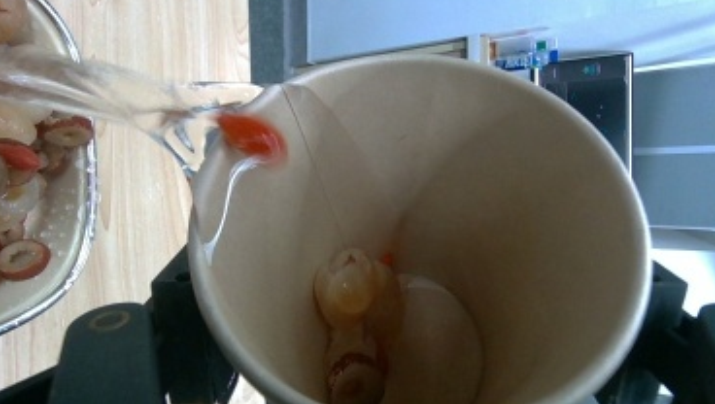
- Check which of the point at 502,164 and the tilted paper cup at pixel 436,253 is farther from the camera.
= tilted paper cup at pixel 436,253
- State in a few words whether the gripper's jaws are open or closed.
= Open, jaws spread apart
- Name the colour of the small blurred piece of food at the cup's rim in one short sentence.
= It is orange-red.
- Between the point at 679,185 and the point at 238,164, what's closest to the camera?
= point at 238,164
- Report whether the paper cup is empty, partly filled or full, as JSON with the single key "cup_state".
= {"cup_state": "partly filled"}
